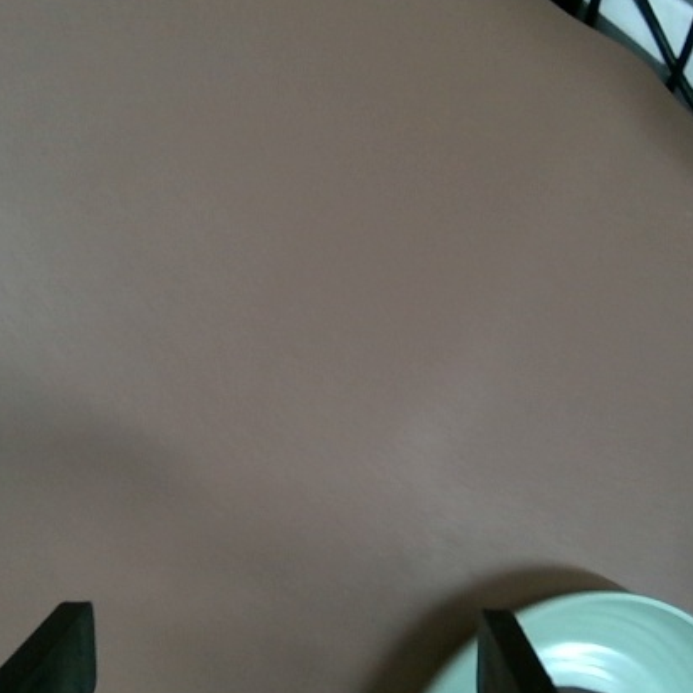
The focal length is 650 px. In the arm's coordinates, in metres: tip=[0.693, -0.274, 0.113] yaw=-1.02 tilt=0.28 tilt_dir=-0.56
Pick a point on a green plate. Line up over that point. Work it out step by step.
Green plate: pixel (628, 646)
Spot straight below the gripper: (235, 549)
Error right in the picture ≈ 0.186 m
Error up in the picture ≈ -0.058 m
Picture right, in the arm's axes = (cos(yaw), sin(yaw)) = (cos(-1.02), sin(-1.02)) = (0.523, -0.852)
Picture up, in the arm's axes = (-sin(yaw), cos(yaw)) = (0.852, 0.523)
Move = error right × picture right + error up × picture up = 0.186 × (0.523, -0.852) + (-0.058) × (0.852, 0.523) = (0.048, -0.189) m
Target = tip + move = (0.693, -0.274) + (0.048, -0.189) = (0.741, -0.463) m
Length of the move = √(0.048² + (-0.189)²) = 0.195 m
Lined up before moving (within 0.02 m)? 0.195 ≥ 0.02, so no
